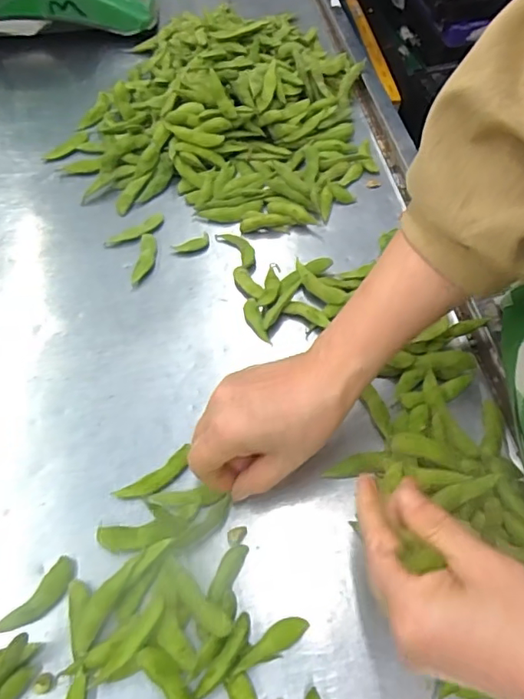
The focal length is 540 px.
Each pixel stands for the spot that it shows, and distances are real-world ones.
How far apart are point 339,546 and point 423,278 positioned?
19.2 centimetres

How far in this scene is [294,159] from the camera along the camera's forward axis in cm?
56.7

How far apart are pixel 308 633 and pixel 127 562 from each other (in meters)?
0.122

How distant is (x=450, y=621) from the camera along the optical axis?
24.1 centimetres

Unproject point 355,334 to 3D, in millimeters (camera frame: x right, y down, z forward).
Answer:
(59, -11, 334)

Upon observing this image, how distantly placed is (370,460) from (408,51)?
1.000 metres

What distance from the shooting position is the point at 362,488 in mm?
300

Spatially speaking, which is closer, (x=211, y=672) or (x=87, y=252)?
(x=211, y=672)

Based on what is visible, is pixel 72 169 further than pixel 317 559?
Yes

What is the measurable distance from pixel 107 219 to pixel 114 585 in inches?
13.39

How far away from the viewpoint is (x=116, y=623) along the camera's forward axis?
0.359 metres

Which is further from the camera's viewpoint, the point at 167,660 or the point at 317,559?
the point at 317,559

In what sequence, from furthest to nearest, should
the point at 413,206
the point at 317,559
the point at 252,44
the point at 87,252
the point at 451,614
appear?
the point at 252,44 → the point at 87,252 → the point at 317,559 → the point at 413,206 → the point at 451,614

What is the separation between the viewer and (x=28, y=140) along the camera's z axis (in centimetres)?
61.7

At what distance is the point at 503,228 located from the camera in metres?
0.291

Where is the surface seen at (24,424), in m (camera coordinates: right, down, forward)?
(-0.177, 0.053, 0.434)

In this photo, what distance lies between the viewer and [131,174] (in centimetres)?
55.6

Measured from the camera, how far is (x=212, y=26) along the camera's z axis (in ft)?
2.033

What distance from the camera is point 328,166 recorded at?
0.557 metres

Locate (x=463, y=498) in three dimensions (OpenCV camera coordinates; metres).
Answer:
(0.134, 0.096, 0.358)

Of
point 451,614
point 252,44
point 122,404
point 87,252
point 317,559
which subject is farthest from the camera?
point 252,44

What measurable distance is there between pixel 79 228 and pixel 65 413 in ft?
0.664

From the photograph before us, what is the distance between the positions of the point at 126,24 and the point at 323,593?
2.276ft
